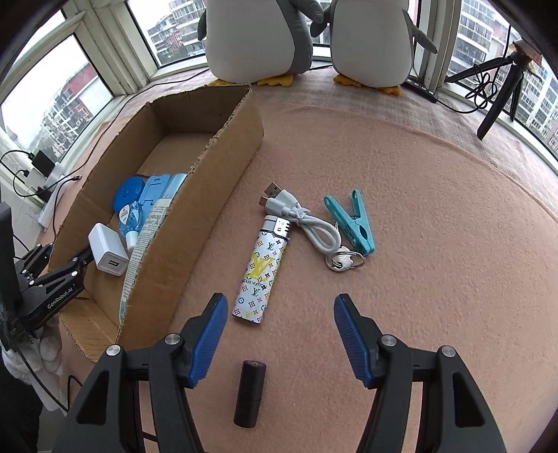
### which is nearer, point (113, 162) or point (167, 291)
Point (167, 291)

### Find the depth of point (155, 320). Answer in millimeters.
125 millimetres

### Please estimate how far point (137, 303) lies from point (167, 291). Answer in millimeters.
28 millimetres

